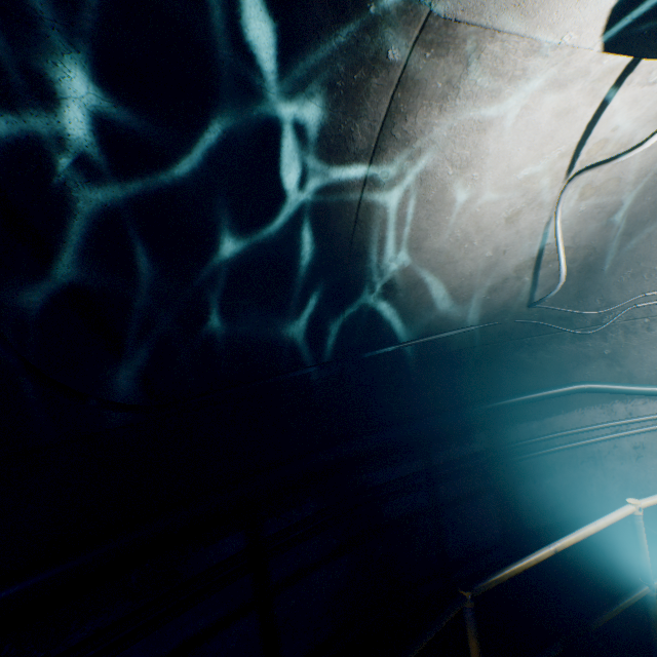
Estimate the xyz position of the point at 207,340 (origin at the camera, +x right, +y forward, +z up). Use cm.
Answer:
(-77, 210, -8)

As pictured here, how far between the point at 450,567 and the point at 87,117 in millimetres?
4260

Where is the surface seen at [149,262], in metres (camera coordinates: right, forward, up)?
(-0.93, 1.71, 0.35)

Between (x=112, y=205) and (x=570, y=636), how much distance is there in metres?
3.25

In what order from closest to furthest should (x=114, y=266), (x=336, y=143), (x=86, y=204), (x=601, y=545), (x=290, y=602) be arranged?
(x=86, y=204)
(x=114, y=266)
(x=336, y=143)
(x=290, y=602)
(x=601, y=545)

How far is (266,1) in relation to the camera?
1.15 metres

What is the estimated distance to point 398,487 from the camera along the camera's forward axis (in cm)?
309

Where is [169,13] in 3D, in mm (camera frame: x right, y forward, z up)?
(-528, 1093, 1047)

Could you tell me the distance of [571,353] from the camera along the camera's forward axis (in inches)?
141

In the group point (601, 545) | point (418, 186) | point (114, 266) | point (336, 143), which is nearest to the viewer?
point (114, 266)

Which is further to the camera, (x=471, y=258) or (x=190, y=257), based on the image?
(x=471, y=258)

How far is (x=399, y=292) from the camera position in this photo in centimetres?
280

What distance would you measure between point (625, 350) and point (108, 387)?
4.93 m

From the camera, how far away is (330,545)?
275 centimetres

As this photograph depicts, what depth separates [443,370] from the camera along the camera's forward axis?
3.25m

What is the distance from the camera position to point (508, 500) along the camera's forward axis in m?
3.47

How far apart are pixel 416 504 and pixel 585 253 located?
2.94 m

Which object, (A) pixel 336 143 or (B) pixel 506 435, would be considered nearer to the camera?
(A) pixel 336 143

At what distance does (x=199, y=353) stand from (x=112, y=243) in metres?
0.80

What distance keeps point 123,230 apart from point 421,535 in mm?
3452

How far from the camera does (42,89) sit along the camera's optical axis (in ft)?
3.67

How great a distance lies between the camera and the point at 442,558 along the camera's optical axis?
3.20 meters
